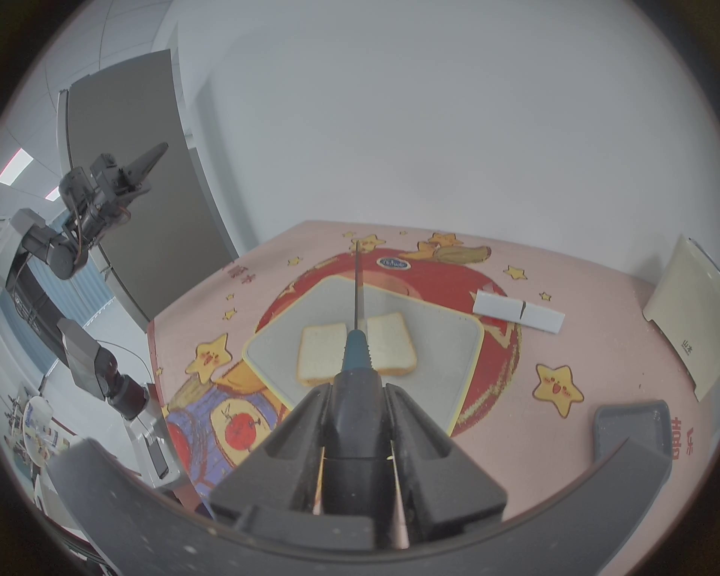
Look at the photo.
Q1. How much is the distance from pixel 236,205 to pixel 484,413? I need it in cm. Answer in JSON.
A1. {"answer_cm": 121}

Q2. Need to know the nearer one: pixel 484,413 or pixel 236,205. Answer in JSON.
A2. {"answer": "pixel 484,413"}

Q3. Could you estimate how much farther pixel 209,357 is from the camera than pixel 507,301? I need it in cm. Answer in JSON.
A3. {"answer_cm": 3}

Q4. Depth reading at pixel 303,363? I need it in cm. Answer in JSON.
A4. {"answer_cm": 19}

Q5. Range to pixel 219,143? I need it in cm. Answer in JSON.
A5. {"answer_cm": 67}

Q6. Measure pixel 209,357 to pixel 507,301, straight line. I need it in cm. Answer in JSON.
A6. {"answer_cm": 41}

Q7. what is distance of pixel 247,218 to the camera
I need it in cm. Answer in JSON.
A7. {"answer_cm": 90}

